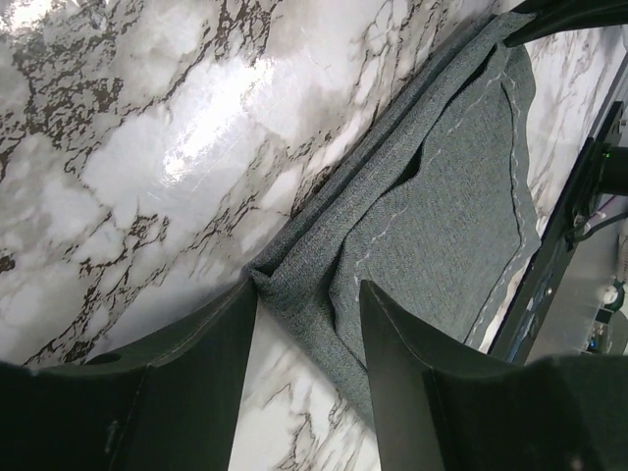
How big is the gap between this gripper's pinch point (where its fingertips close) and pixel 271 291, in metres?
0.013

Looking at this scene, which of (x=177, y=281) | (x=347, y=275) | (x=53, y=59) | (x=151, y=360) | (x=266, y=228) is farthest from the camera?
(x=347, y=275)

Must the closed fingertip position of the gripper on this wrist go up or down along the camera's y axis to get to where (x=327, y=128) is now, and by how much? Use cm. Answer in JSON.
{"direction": "up", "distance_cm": 6.7}

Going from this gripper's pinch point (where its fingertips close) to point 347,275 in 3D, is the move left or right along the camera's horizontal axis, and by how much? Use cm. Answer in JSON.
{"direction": "right", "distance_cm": 2.1}

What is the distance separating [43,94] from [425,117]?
160mm

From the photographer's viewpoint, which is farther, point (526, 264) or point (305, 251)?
point (526, 264)

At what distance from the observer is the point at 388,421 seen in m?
0.082

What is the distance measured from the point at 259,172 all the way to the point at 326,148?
36mm

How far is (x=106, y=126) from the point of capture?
10.6cm

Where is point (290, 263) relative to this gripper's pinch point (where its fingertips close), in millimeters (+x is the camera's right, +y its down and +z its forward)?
(-4, -9, 8)

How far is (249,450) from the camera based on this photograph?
0.579ft

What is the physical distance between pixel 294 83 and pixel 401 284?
0.129m

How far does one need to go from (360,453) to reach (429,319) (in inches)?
3.90

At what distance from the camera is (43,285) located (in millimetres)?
104

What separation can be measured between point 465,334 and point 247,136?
26.5 centimetres

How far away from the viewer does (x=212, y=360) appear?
103 mm

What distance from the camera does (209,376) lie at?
0.100m

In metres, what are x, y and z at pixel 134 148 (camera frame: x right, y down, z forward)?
(-0.054, -0.027, 0.113)

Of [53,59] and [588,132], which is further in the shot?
[588,132]

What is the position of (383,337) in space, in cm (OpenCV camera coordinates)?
(1.5, 2.3, 8.9)

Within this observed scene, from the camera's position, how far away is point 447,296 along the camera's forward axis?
0.275m

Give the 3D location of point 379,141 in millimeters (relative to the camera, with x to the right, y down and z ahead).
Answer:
(30, -47, 182)

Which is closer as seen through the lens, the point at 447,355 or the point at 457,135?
the point at 447,355

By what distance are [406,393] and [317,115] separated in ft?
0.399

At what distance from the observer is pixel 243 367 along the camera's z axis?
0.488 feet

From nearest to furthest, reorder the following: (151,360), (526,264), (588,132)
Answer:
(151,360), (526,264), (588,132)

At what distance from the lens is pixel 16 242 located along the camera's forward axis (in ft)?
0.321
